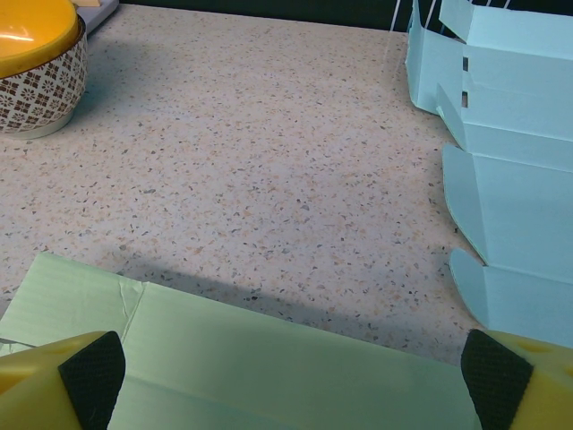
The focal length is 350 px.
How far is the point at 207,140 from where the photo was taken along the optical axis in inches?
10.31

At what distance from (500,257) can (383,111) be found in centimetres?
15.2

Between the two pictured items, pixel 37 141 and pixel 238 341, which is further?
pixel 37 141

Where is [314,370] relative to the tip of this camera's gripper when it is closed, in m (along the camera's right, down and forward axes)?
(0.010, 0.027, 0.050)

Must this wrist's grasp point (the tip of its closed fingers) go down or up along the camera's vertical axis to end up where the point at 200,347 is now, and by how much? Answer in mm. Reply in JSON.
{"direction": "down", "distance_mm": 20}

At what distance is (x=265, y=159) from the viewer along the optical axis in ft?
0.82

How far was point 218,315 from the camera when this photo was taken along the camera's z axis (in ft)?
0.50

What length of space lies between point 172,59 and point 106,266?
0.23 metres

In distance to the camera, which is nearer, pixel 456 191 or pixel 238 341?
pixel 238 341

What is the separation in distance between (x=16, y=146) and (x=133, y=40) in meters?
0.17

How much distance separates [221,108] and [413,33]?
174 mm

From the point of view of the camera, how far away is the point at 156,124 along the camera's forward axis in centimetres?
27.2

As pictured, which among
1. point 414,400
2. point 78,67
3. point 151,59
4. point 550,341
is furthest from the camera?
point 151,59

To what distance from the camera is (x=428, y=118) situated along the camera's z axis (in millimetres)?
289

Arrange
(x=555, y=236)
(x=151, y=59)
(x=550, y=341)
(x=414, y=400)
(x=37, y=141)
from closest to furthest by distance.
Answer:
(x=414, y=400) → (x=550, y=341) → (x=555, y=236) → (x=37, y=141) → (x=151, y=59)

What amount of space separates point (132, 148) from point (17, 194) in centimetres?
7.7

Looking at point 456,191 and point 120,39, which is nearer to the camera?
point 456,191

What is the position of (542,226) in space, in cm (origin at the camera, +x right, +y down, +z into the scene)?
(15.7, 0.5, 21.4)

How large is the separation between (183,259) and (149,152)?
0.321ft

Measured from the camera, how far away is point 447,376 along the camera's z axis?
140 millimetres

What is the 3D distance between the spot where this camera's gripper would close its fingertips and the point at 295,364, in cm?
5.7

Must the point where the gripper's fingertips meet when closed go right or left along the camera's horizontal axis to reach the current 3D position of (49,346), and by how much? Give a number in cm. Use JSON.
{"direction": "left", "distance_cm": 5.7}

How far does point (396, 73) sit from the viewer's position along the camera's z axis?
1.094 ft

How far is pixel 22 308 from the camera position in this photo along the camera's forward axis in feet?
0.44

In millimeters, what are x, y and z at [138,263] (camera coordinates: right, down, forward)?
(-83, 25, 194)

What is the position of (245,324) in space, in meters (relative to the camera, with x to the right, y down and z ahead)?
(-0.018, 0.046, 0.151)

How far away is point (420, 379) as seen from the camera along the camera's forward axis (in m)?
0.14
